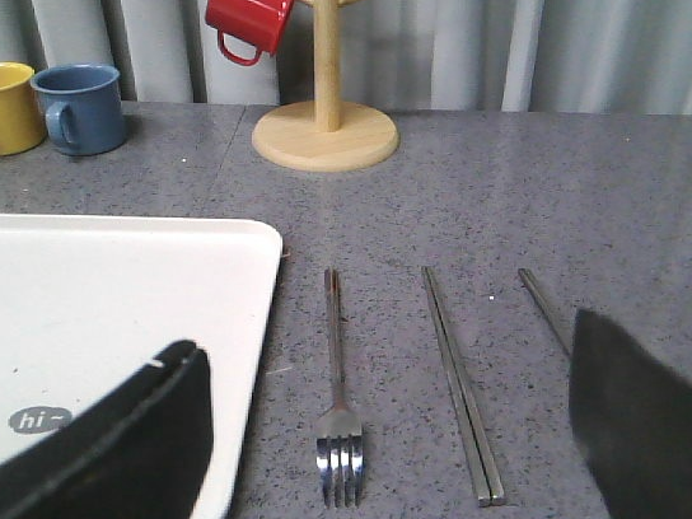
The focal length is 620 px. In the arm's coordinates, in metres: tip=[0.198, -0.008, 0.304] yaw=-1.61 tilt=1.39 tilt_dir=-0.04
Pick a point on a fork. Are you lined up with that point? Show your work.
Fork: at (340, 447)
Where the gripper would land if lowered straight down: below the picture
Error right in the picture: about -0.029 m
Error up in the picture: about 0.137 m
Picture right, in the arm's axes = (cos(yaw), sin(yaw)) = (cos(-1.61), sin(-1.61)) = (-0.039, -0.999)
Picture up, in the arm's axes = (-sin(yaw), cos(yaw)) = (0.999, -0.039)
Move = error right * picture right + error up * picture up = -0.029 * (-0.039, -0.999) + 0.137 * (0.999, -0.039) = (0.138, 0.024) m
Target = tip + move = (0.198, -0.008) + (0.138, 0.024) = (0.336, 0.016) m
Length of the move = sqrt(0.138^2 + 0.024^2) = 0.140 m
Lined up (within 0.02 m)? 0.140 >= 0.02, so no
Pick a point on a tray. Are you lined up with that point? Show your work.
Tray: at (85, 294)
Where the gripper would land if lowered straight down: below the picture
Error right in the picture: about -0.208 m
Error up in the picture: about 0.253 m
Picture right, in the arm's axes = (cos(yaw), sin(yaw)) = (cos(-1.61), sin(-1.61)) = (-0.039, -0.999)
Picture up, in the arm's axes = (-sin(yaw), cos(yaw)) = (0.999, -0.039)
Move = error right * picture right + error up * picture up = -0.208 * (-0.039, -0.999) + 0.253 * (0.999, -0.039) = (0.261, 0.198) m
Target = tip + move = (0.198, -0.008) + (0.261, 0.198) = (0.459, 0.190) m
Length of the move = sqrt(0.261^2 + 0.198^2) = 0.328 m
Lined up (within 0.02 m)? 0.328 >= 0.02, so no
